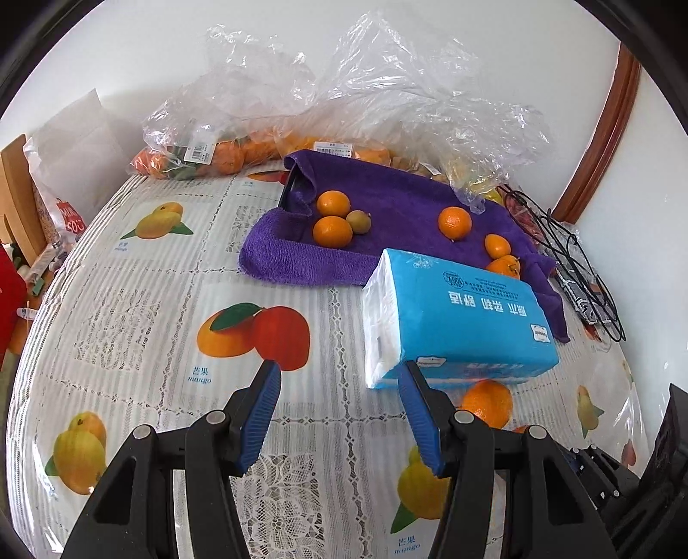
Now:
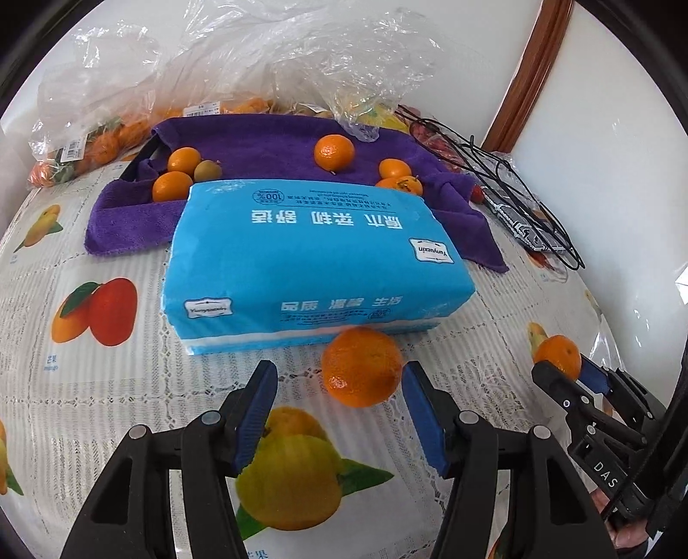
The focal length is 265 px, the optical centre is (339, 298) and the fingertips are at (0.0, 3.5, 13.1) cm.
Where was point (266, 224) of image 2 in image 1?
[459, 305]
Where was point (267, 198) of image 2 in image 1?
[453, 281]
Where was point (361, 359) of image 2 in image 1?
[495, 402]
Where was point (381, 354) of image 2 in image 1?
[505, 399]
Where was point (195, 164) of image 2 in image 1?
[347, 210]
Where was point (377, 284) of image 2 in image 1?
[514, 356]
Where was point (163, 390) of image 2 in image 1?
[343, 415]
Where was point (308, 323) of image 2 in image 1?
[469, 375]
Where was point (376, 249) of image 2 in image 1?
[515, 331]
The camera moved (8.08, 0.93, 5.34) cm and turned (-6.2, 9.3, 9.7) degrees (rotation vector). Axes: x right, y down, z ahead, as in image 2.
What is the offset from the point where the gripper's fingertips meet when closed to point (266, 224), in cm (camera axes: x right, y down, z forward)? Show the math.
In image 1: (459, 305)
Lens distortion: too large to triangulate
Depth by eye: about 11.2 cm
Right of the camera: about -3.3 cm
Down from the camera: about -3.3 cm
Offset = (right, down, depth) - fingertips = (-3.3, -3.3, 11.2) - (0.0, 3.5, 13.1) = (-3.3, -6.8, -1.9) cm
Would the fingertips close on that exact spot? no
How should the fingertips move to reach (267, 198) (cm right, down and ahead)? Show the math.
In image 1: (453, 281)
Lens distortion: too large to triangulate
Depth by eye: about 12.2 cm
Right of the camera: about -3.6 cm
Down from the camera: about -5.0 cm
Offset = (right, down, depth) - fingertips = (-3.6, -5.0, 12.2) - (0.0, 3.5, 13.1) = (-3.6, -8.5, -0.9) cm
Would the fingertips close on that exact spot? no
